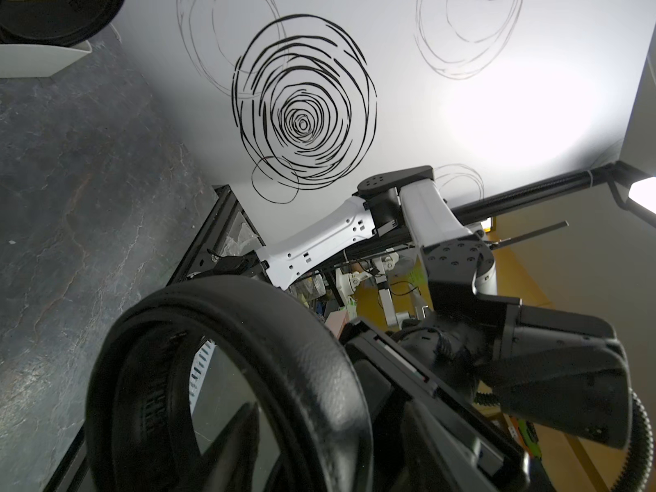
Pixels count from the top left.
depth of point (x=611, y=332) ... 18.5 centimetres
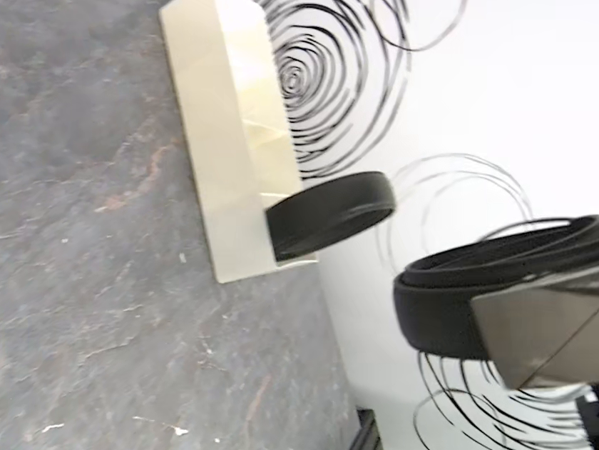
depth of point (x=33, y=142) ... 31.6 centimetres
